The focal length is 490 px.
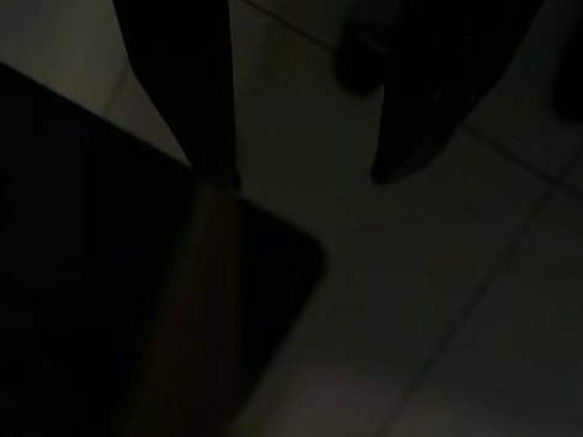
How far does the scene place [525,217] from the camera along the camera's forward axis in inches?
27.11

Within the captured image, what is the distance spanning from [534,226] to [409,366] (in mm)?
271

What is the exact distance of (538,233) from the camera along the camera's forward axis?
0.691 meters

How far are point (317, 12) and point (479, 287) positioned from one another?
0.447m

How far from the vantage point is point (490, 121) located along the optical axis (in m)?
0.671

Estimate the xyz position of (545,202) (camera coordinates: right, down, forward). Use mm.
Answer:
(350, -22, 684)

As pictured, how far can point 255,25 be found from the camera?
671mm

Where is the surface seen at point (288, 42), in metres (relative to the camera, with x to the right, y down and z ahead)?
(-0.005, -0.241, 0.672)

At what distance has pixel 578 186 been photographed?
678 millimetres

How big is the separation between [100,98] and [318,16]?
33.3 cm

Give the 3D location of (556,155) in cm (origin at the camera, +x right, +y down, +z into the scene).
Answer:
(35.8, -8.5, 67.3)

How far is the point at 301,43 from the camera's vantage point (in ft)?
2.201

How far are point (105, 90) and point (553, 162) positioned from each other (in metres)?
0.638

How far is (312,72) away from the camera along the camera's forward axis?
67.5 centimetres

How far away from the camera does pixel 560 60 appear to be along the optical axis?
655 millimetres

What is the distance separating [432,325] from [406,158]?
0.677 metres

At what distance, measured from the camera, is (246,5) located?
66.9cm
